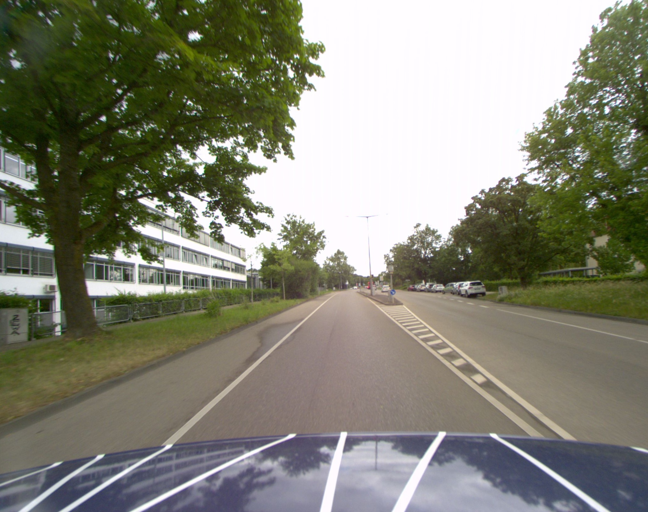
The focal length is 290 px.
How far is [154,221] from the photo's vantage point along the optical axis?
13193 mm

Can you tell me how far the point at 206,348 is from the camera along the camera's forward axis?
8179 millimetres

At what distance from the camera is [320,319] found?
14403mm

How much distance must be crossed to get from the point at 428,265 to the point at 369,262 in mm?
31091

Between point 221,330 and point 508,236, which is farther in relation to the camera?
point 508,236

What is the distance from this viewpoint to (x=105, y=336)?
327 inches

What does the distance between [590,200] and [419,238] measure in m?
53.5

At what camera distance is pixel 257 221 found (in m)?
13.4

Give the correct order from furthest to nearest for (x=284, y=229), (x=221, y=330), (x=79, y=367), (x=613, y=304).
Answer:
(x=284, y=229)
(x=613, y=304)
(x=221, y=330)
(x=79, y=367)

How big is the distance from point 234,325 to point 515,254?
23.6m

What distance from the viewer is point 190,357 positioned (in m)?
7.28

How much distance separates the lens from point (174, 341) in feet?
27.5

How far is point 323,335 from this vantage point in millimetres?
9625

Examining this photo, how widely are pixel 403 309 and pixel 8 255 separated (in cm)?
2811

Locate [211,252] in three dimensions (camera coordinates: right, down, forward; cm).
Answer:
(-1966, -41, 5346)

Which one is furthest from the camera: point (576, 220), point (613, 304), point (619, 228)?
point (576, 220)

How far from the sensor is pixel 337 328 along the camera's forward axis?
449 inches

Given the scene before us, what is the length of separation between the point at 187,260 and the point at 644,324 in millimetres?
56465

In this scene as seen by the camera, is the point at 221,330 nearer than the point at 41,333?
Yes

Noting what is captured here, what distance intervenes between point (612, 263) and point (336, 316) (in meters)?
31.6

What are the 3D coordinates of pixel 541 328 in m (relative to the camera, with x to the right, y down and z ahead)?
(7.68, 2.53, 9.53)

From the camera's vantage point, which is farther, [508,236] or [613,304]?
[508,236]

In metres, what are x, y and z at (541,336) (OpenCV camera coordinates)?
(6.52, 2.40, 8.04)
